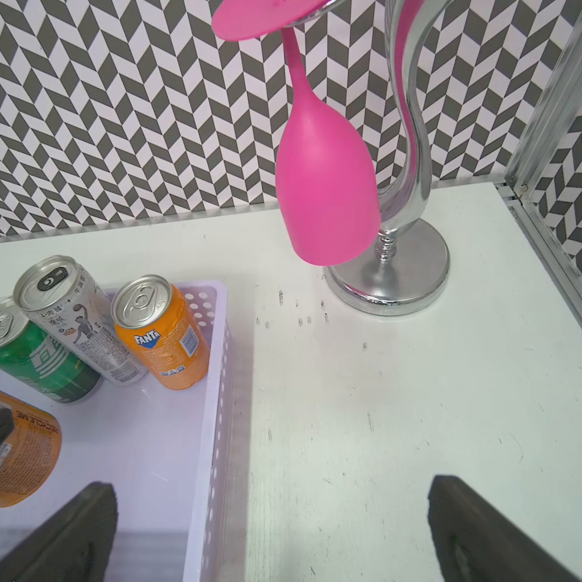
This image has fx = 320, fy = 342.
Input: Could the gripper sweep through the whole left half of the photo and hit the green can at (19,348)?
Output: yes
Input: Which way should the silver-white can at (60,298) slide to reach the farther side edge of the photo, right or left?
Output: right
